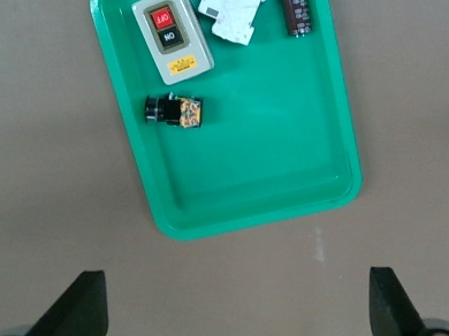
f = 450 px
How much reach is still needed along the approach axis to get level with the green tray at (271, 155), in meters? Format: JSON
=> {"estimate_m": 0.403}
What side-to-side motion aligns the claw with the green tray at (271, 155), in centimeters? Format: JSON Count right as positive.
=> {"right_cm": 1.3}
